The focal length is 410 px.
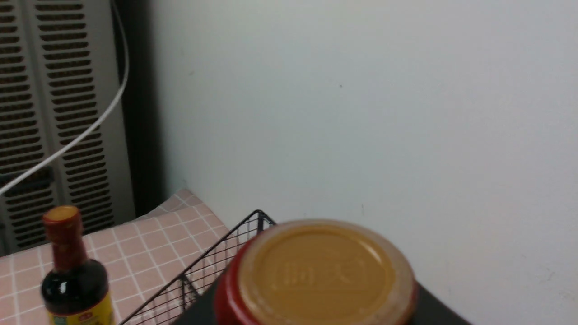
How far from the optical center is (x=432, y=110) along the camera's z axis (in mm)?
357

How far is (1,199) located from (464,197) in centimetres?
79.0

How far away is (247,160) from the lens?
651 mm

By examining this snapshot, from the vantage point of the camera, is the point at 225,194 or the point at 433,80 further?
the point at 225,194

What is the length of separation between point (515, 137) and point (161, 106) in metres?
0.760

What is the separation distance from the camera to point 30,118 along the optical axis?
74.2cm

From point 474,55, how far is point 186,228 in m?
0.629

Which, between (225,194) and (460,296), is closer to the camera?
(460,296)

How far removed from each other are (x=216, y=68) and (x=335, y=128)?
0.278 m

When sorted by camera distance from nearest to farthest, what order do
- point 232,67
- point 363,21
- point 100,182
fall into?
point 363,21
point 232,67
point 100,182

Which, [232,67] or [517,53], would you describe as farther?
[232,67]

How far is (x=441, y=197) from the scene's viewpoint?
0.375m

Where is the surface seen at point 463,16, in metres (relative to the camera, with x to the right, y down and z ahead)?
(0.127, -0.118, 0.315)

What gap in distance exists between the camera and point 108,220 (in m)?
0.920

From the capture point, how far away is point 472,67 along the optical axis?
1.044ft

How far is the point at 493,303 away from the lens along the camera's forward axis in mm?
361

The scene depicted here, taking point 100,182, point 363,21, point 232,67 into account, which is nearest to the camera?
point 363,21

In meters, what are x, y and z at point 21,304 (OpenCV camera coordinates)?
(-0.406, 0.199, 0.603)

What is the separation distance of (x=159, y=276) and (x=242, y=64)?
0.369m

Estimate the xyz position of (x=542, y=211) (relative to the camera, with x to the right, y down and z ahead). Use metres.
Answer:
(0.181, 0.030, 0.305)

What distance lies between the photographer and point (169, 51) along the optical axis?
78.7 centimetres

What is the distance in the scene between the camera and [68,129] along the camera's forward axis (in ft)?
2.602

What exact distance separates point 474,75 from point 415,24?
0.070 metres
